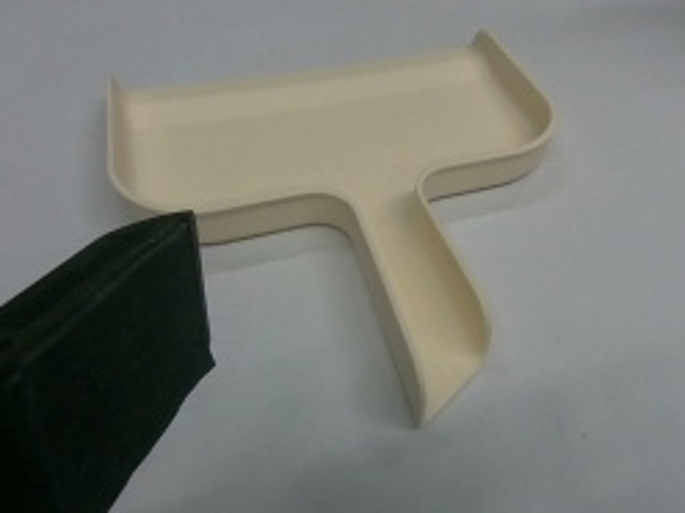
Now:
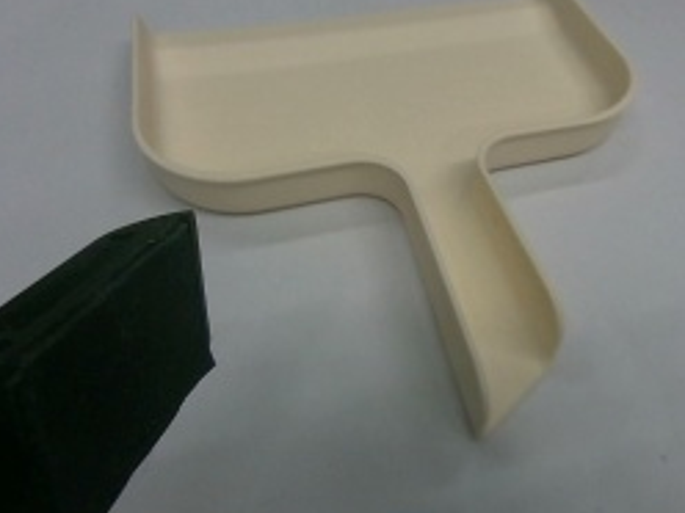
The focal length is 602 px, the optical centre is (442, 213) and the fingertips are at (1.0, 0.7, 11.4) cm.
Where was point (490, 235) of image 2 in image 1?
[429, 253]
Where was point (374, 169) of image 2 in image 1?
[326, 200]
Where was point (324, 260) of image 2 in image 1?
[283, 282]
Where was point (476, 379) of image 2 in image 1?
[415, 373]
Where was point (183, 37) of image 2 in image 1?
[153, 92]
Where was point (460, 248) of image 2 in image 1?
[404, 267]
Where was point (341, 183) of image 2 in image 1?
[297, 214]
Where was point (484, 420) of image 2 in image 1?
[423, 410]
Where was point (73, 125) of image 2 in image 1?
[51, 172]
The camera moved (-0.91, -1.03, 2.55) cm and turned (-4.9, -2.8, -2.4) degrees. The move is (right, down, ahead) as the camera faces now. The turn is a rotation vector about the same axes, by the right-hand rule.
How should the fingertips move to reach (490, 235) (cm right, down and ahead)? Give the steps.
Same point in image 1: (429, 253)
Lens distortion: small
With the camera's turn undone = (429, 253) rotated by (4.9, 2.8, 2.4) degrees = (458, 202)
Disparity in y = 202 - 235 = -33 px
Pixels from centre = 202 - 213 = -11 px
Depth = (focal length * move down - pixels from centre * move ahead) / disparity = (602 * (-1.03) - (-11) * 2.55) / (-33) = (-620.06 - (-28.05)) / (-33) = -592.01 / (-33) = 17.9 cm
Right of the camera = (x - centre x) * depth / focal length = (490 - 442) * 17.9 / 602 = 1.4 cm
Down from the camera = (y - centre y) * depth / focal length = (235 - 213) * 17.9 / 602 = 0.7 cm
From the fingertips = (right, down, depth) - fingertips = (1.4, 0.7, 17.9) - (1.0, 0.7, 11.4) = (0.4, 0.0, 6.5) cm
Between the fingers? no
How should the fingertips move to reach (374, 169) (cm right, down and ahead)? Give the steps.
Same point in image 1: (326, 200)
Lens distortion: small
With the camera's turn undone = (326, 200) rotated by (4.9, 2.8, 2.4) degrees = (357, 144)
Disparity in y = 144 - 169 = -25 px
Pixels from centre = 144 - 213 = -69 px
Depth = (focal length * move down - pixels from centre * move ahead) / disparity = (602 * (-1.03) - (-69) * 2.55) / (-25) = (-620.06 - (-175.95)) / (-25) = -444.11 / (-25) = 17.8 cm
Right of the camera = (x - centre x) * depth / focal length = (374 - 442) * 17.8 / 602 = -2.0 cm
Down from the camera = (y - centre y) * depth / focal length = (169 - 213) * 17.8 / 602 = -1.3 cm
From the fingertips = (right, down, depth) - fingertips = (-2.0, -1.3, 17.8) - (1.0, 0.7, 11.4) = (-3.0, -2.0, 6.4) cm
Between the fingers? no
